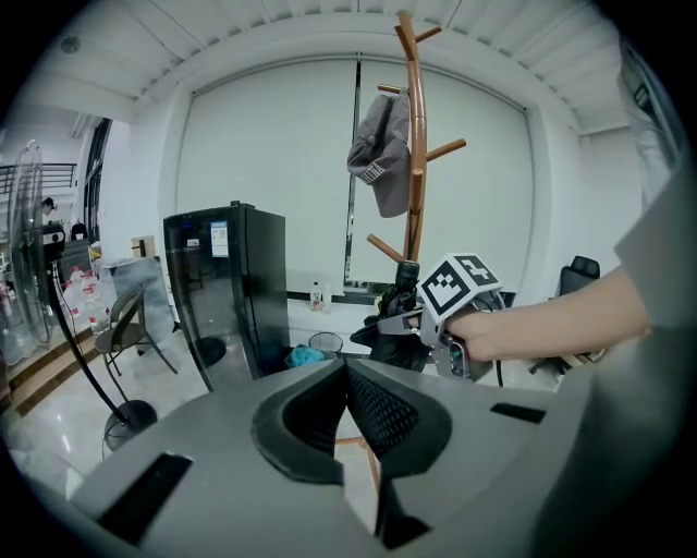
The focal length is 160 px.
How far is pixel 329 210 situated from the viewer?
1.120 meters

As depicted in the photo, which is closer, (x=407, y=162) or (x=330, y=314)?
(x=407, y=162)

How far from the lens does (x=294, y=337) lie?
1.090 metres

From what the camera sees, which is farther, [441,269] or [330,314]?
[330,314]

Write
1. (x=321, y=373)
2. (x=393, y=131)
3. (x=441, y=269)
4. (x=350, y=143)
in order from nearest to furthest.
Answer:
1. (x=321, y=373)
2. (x=441, y=269)
3. (x=393, y=131)
4. (x=350, y=143)

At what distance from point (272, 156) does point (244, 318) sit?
1.190 m

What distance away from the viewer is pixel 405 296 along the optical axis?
303 mm

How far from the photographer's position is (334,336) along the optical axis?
3.653ft

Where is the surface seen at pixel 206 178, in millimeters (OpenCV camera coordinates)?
(-1240, -892, 1041)

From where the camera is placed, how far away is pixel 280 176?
3.438 ft

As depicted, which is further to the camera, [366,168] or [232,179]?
[232,179]

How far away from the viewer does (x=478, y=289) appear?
0.158 metres

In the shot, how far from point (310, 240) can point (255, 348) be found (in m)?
0.839

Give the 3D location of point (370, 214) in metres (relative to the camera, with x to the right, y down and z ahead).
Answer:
(0.167, -0.470, 1.128)

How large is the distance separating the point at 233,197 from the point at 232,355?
1.197 meters

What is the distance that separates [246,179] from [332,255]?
92.5cm

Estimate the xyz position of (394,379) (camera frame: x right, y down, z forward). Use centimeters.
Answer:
(2.4, 5.2, 7.5)

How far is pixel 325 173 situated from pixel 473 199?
3.778 feet

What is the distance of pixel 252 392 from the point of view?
0.197ft

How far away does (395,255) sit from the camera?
1.099ft

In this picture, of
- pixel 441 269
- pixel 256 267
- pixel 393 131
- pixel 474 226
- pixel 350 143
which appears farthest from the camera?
pixel 474 226

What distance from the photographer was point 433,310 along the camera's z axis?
0.195 metres

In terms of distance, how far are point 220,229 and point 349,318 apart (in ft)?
3.309
